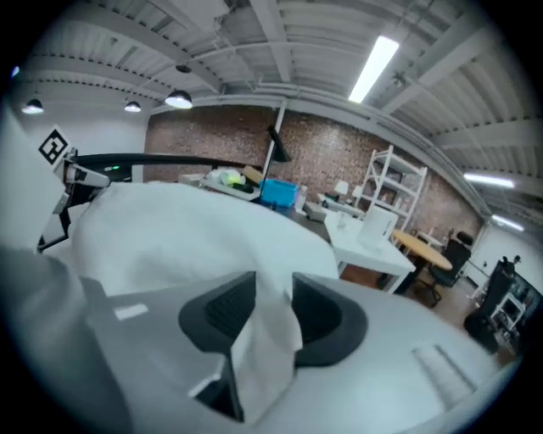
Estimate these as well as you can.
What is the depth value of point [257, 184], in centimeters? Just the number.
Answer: 114
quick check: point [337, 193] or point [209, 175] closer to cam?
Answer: point [209, 175]
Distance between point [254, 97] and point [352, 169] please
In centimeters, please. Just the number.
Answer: 271
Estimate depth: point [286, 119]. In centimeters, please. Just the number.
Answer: 248
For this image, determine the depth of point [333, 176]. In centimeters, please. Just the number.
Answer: 256
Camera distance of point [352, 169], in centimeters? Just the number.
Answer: 242
